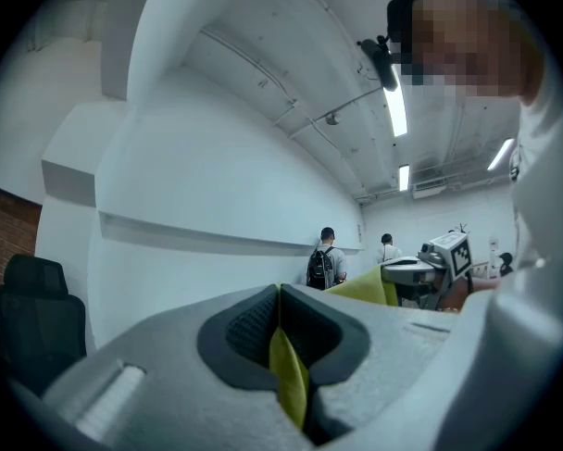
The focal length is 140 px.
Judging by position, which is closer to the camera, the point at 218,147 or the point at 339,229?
the point at 218,147

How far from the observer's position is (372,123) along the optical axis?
5.595 ft

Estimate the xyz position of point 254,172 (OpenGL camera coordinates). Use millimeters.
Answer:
(-267, 517, -1296)

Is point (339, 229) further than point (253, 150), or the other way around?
point (339, 229)

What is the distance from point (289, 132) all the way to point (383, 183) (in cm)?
314.1

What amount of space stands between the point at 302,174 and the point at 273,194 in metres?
0.757

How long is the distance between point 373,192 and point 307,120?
3.201 m

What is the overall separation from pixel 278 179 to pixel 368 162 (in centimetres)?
235.6

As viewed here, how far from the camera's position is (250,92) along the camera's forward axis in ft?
3.961

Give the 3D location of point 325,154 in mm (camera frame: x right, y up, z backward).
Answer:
(794, 1278, -2274)

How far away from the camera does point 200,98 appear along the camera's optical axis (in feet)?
2.964

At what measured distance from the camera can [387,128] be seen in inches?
68.17

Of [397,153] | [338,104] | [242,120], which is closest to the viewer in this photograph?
[242,120]

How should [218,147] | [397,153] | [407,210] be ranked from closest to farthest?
[218,147] < [397,153] < [407,210]

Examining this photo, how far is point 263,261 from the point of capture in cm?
142.0

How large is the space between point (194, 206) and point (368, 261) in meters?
4.786

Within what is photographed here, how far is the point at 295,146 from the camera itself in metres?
1.944

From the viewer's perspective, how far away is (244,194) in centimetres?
118.7

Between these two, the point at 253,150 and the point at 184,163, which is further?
the point at 253,150

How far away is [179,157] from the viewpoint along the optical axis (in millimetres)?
796

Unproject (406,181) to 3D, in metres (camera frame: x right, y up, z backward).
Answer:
(2.668, 0.924, -2.325)

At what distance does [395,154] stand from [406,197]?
198.2cm

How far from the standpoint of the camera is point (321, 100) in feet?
4.660
